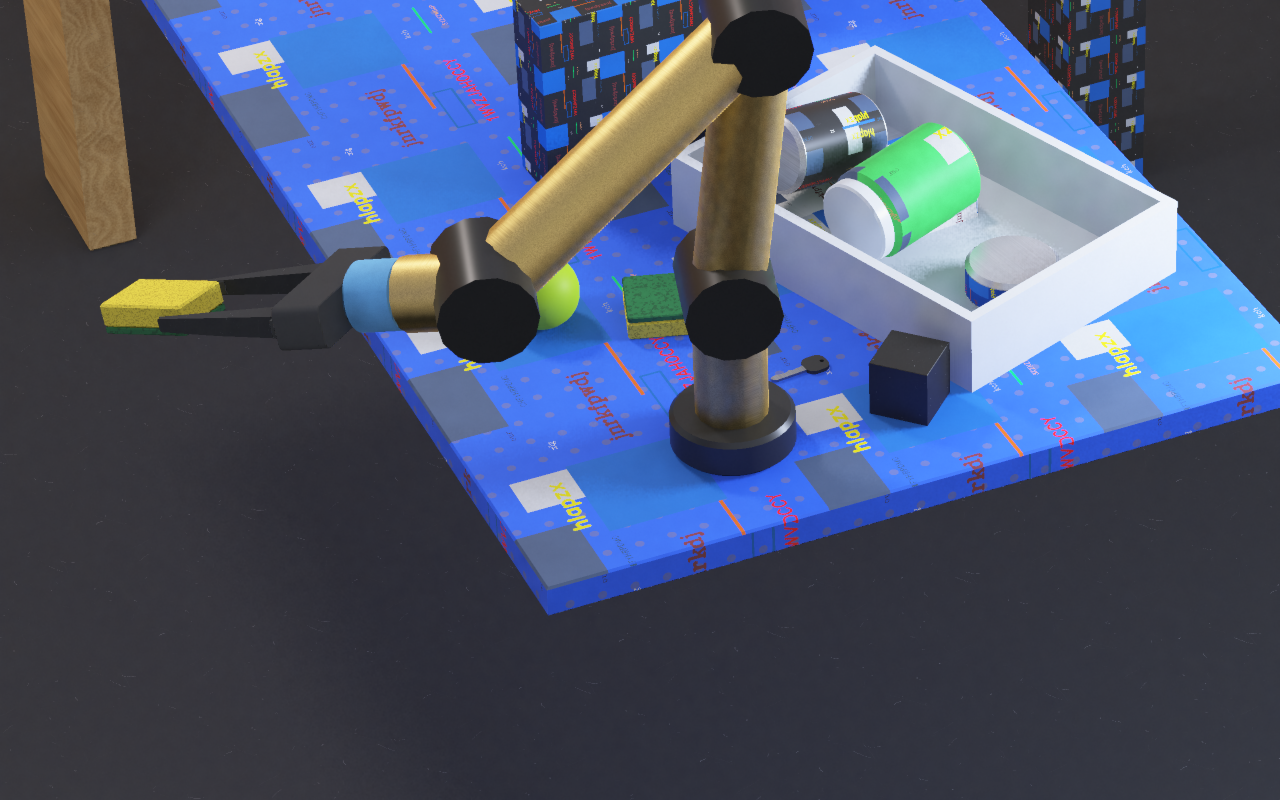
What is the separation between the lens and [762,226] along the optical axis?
4.346m

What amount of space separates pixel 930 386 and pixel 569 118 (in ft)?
1.620

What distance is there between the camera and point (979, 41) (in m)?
5.015

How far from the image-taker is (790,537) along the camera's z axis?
4.419 m

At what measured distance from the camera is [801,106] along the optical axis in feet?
15.510

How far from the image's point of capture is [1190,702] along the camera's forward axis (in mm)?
5505

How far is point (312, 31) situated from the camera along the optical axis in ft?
16.663

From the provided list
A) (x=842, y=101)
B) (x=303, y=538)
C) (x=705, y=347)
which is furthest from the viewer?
(x=303, y=538)

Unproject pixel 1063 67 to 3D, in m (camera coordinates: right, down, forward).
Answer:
(0.501, -0.393, 6.201)

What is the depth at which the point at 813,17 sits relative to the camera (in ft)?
16.610

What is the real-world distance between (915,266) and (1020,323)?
0.587 feet

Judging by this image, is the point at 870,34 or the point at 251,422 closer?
the point at 870,34

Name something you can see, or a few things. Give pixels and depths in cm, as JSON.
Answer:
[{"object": "can", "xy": [828, 140], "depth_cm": 470.5}, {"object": "key", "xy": [807, 366], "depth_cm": 458.2}]

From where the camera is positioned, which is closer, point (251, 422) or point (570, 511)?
point (570, 511)

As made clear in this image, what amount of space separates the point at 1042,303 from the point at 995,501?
1.257 m

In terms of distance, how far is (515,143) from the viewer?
490.1cm

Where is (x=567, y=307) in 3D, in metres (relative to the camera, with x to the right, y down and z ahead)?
(-0.064, -0.082, 4.623)

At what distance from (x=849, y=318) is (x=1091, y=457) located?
271mm
